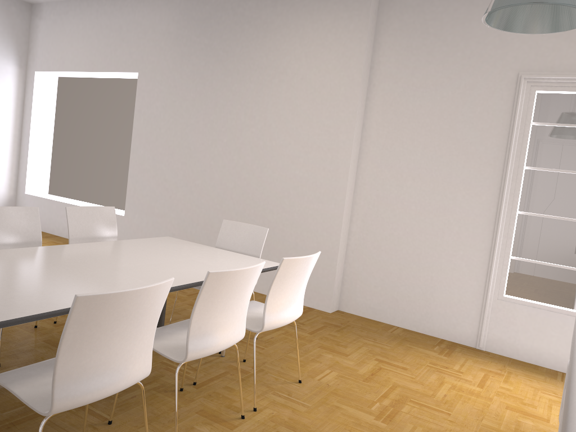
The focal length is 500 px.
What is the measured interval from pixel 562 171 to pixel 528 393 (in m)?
1.87

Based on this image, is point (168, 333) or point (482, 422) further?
point (482, 422)

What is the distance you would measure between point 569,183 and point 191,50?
14.5ft

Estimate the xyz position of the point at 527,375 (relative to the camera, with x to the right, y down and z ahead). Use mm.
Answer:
(1958, 1390, 4080)

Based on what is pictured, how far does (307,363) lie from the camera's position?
3774 mm

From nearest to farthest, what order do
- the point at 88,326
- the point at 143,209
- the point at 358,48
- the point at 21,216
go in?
the point at 88,326, the point at 21,216, the point at 358,48, the point at 143,209

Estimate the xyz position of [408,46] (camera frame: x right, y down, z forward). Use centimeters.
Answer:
(119, -158, 494)

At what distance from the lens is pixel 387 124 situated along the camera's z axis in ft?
16.6

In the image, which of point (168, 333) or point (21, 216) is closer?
point (168, 333)

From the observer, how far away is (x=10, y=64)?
7.71 meters

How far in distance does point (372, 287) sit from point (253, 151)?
1.99 m

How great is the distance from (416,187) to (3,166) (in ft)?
21.2

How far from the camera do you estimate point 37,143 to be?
26.3 feet

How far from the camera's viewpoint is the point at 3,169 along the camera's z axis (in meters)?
7.84

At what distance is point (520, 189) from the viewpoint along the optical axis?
4.43 metres

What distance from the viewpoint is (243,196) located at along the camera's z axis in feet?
18.9

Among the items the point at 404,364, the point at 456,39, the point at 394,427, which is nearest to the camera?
the point at 394,427

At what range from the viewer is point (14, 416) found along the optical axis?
8.47ft

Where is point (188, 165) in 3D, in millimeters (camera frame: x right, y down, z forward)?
(-1231, -495, 6183)

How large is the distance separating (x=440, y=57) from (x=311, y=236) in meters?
2.18

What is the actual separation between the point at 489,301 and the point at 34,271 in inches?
147

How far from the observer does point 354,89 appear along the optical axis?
198 inches

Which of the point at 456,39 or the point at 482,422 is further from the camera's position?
the point at 456,39
